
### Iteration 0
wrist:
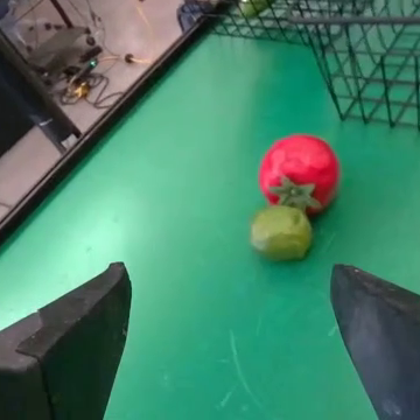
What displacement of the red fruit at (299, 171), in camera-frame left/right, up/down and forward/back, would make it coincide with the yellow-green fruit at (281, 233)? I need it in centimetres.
left: 1.4 cm, then down: 4.9 cm, then back: 0.1 cm

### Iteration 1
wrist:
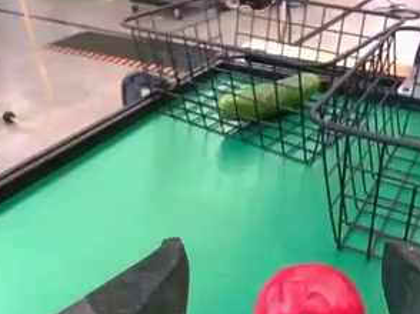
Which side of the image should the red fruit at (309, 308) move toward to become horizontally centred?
left
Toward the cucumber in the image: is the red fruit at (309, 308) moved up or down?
up
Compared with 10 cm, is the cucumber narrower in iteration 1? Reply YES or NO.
YES
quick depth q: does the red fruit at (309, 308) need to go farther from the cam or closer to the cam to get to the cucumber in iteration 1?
farther

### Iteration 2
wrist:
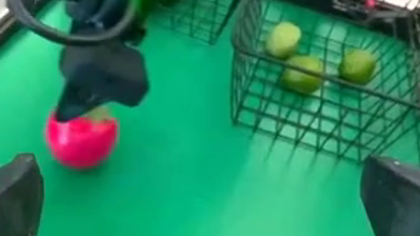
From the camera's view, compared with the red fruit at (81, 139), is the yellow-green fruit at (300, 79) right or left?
right
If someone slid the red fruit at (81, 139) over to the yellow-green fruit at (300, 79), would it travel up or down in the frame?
up
